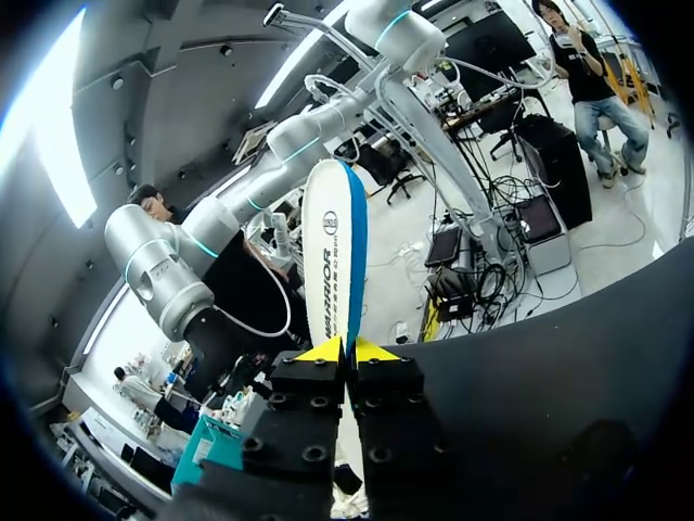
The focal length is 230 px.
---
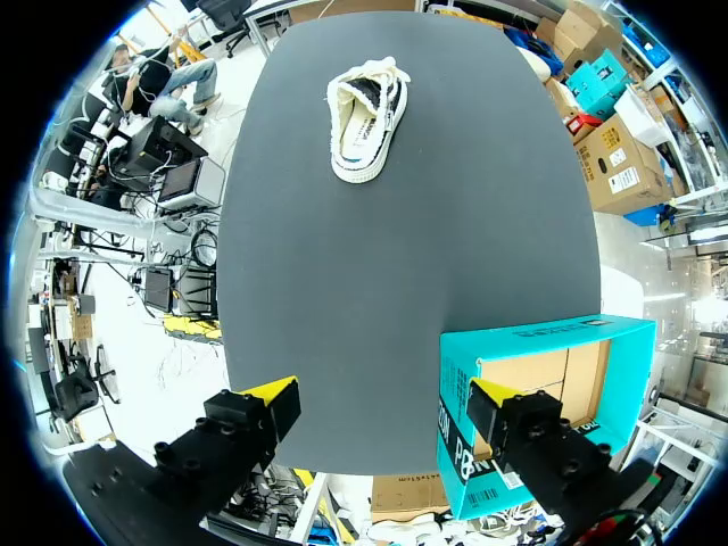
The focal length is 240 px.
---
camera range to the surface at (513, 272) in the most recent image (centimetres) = 32
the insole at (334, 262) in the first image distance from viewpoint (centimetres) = 12
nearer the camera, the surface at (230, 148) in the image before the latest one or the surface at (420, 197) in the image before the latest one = surface at (420, 197) in the image before the latest one
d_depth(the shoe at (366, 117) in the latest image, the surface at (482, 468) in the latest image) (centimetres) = 5
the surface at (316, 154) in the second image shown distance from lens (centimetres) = 33
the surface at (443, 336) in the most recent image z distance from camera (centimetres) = 31
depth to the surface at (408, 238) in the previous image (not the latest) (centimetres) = 226
